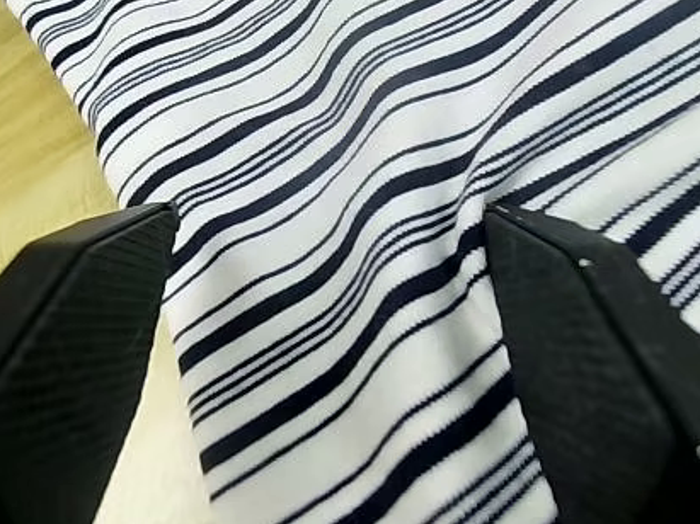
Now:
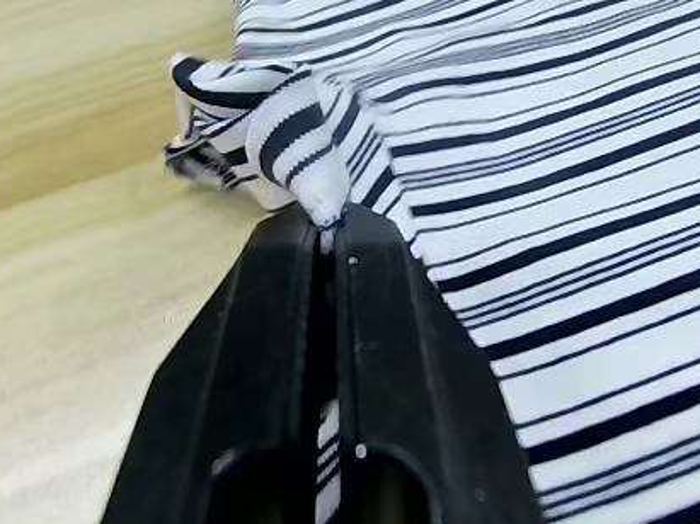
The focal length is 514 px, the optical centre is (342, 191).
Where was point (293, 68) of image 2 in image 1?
moved
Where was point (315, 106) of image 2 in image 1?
moved
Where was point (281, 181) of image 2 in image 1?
moved
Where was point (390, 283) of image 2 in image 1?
on the gripper
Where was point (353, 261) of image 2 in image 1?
on the gripper
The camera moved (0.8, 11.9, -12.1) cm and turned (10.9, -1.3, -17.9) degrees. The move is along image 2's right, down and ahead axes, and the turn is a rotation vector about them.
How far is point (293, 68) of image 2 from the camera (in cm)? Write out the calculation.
In image 1: it moved, so can't triangulate
Estimated depth ~ 11.5 cm
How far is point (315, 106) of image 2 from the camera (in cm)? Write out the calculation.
In image 1: it moved, so can't triangulate
Estimated depth ~ 10.6 cm
